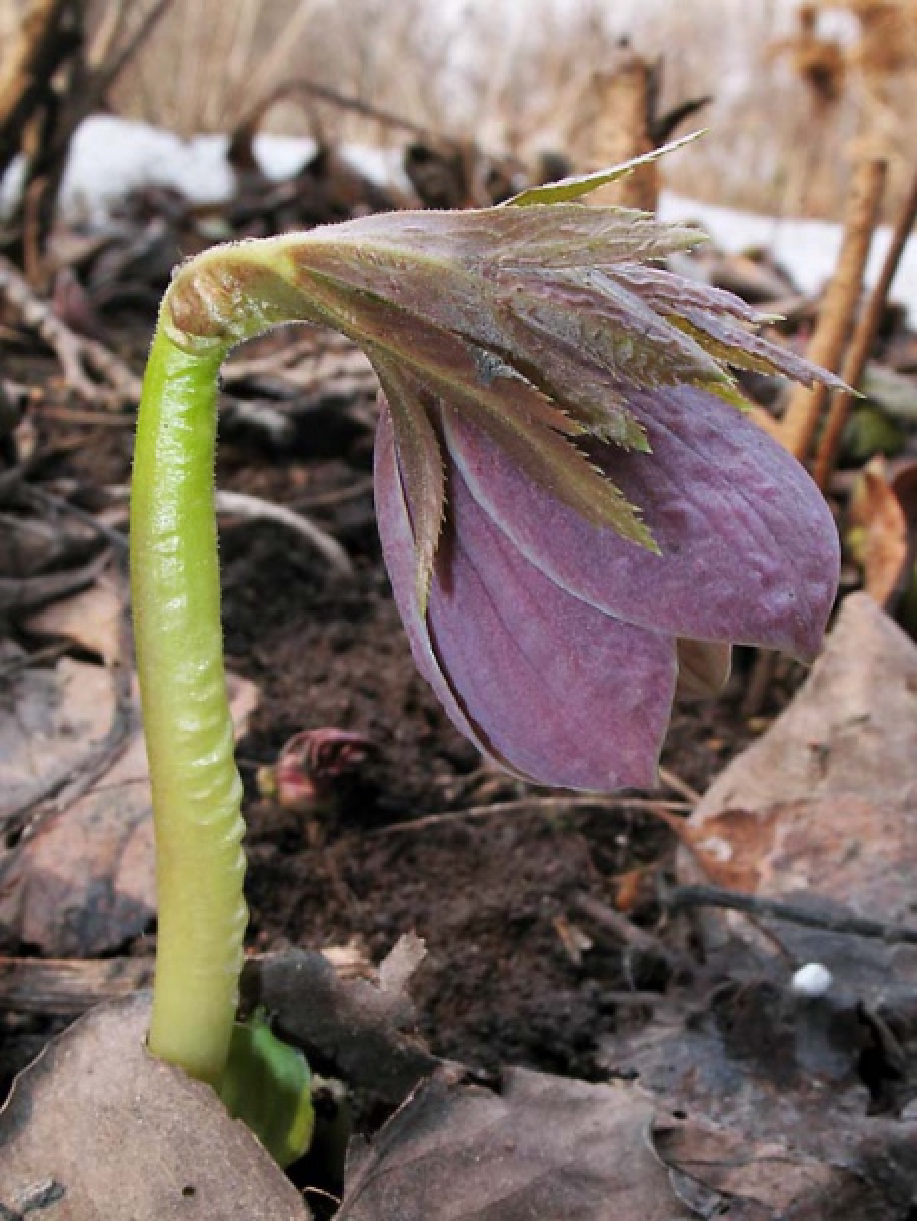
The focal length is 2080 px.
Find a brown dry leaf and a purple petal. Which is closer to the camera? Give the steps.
Brown dry leaf: at (515, 1153), depth ≈ 23.4 cm
Purple petal: at (693, 519), depth ≈ 20.2 cm
Depths: 20.2 < 23.4
Answer: purple petal
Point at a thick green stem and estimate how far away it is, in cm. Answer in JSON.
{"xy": [185, 711], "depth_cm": 21.6}
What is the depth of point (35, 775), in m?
0.308
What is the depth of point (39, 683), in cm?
33.5
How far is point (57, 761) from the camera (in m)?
0.312
